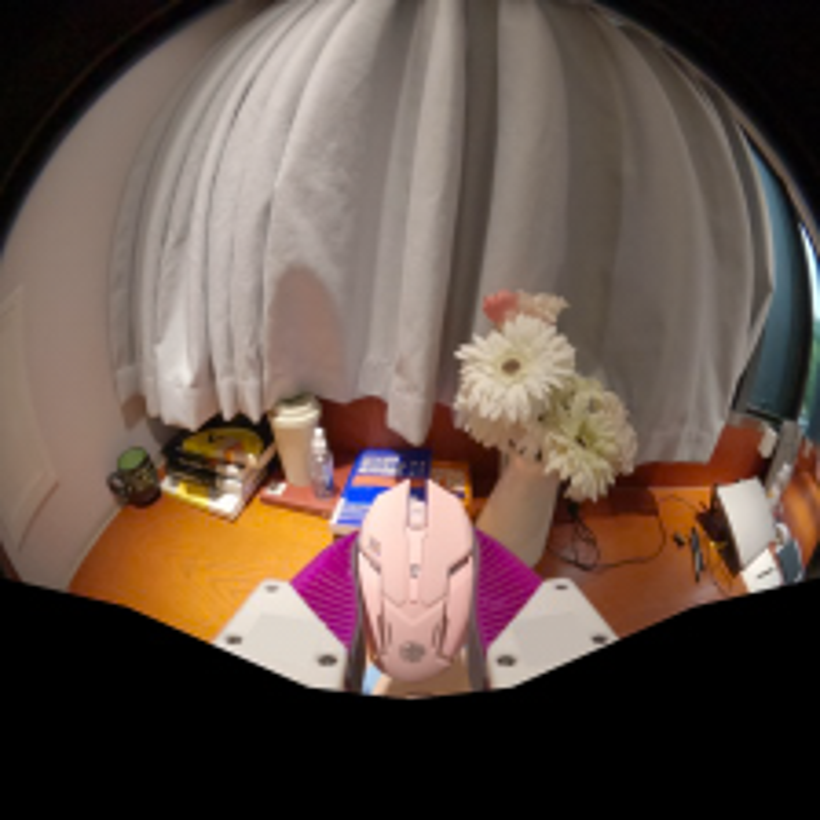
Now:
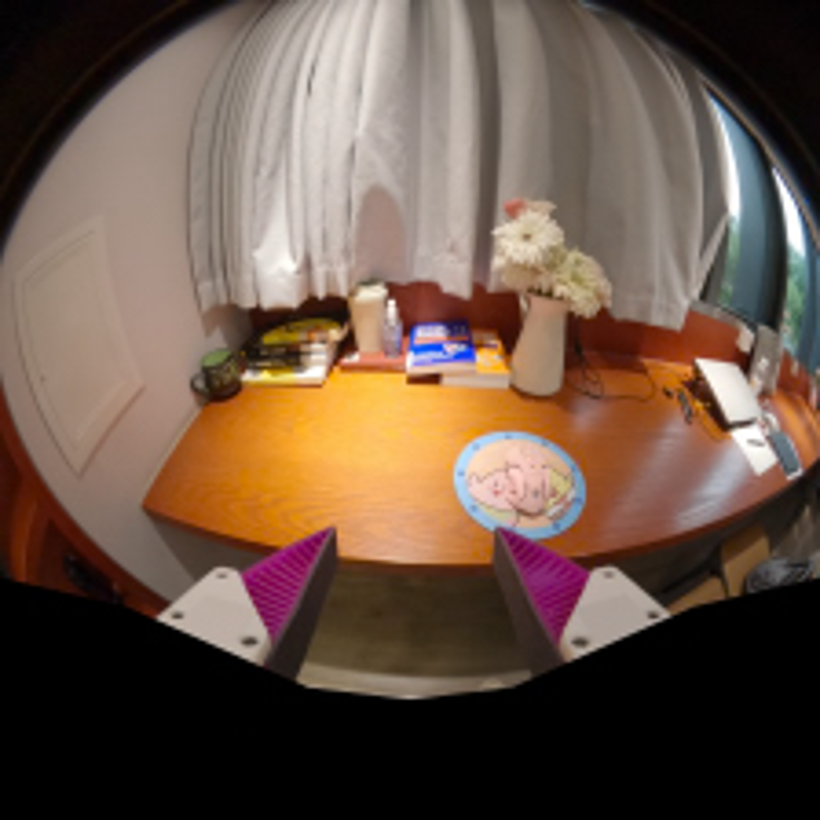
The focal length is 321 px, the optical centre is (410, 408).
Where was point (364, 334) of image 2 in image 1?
[290, 463]
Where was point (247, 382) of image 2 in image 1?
[165, 491]
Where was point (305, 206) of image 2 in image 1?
[206, 293]
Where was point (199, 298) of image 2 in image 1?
[117, 385]
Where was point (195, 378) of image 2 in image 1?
[113, 477]
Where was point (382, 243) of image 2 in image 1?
[312, 348]
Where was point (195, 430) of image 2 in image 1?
[111, 533]
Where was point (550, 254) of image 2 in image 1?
[546, 401]
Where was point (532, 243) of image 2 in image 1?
[518, 379]
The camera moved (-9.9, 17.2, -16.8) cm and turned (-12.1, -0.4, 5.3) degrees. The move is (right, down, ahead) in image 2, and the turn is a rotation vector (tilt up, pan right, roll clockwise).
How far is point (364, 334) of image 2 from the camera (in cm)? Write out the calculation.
Same point in image 1: (290, 463)
Lens distortion: too large to triangulate
Estimated depth ≈ 71.8 cm
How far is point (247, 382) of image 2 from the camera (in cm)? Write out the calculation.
Same point in image 1: (165, 491)
Lens distortion: too large to triangulate
Estimated depth ≈ 69.8 cm
